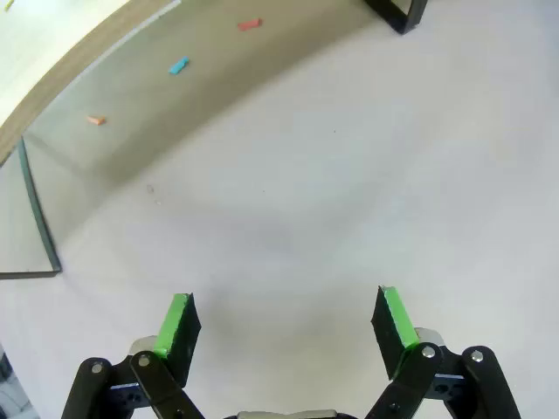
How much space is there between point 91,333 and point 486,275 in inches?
14.04

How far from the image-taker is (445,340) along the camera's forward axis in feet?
0.70

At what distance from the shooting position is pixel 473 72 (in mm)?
227

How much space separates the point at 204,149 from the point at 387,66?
0.17 m

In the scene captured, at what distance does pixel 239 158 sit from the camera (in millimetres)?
247

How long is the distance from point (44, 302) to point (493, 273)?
0.43 meters

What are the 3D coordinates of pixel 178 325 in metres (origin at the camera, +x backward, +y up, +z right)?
(-0.113, -0.043, -0.039)

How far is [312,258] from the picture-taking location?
0.767ft

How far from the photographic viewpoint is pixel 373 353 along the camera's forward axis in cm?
22.2

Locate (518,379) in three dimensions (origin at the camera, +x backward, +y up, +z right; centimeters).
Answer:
(-20.0, -15.0, 21.8)

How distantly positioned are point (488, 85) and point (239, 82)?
0.22 meters

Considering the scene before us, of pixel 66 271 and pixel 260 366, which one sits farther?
pixel 66 271

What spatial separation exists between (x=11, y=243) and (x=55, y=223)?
0.288 ft

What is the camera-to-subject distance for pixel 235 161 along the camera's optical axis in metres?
0.25

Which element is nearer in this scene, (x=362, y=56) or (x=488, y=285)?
(x=488, y=285)

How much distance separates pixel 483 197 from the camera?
0.22 metres

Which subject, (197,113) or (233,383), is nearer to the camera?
(233,383)

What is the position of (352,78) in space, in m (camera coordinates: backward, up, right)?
(-0.241, 0.112, 0.060)

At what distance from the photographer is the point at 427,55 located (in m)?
0.23

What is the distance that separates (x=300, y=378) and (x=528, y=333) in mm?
206

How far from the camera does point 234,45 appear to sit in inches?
10.11
